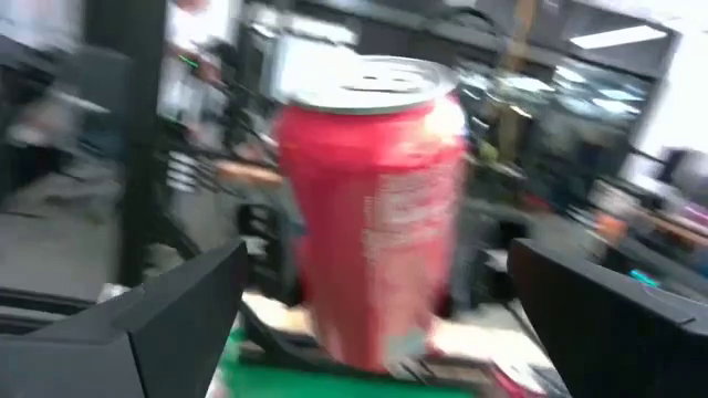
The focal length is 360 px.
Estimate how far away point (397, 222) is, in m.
0.117
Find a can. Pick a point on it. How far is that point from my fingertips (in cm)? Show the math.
Where the fingertips would meet: at (386, 257), depth ~ 10.9 cm
Can: at (370, 132), depth ~ 10.8 cm
Ahead = object depth - fingertip depth = 10.8 - 10.9 = -0.1 cm
Right of the fingertips ~ -0.5 cm
Down from the fingertips ~ -3.8 cm
Total distance = sqrt(ahead**2 + right**2 + down**2) = sqrt((-0.1)**2 + (-0.5)**2 + (-3.8)**2) = 3.8 cm
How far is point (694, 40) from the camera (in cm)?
341.3
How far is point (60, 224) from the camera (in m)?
2.231
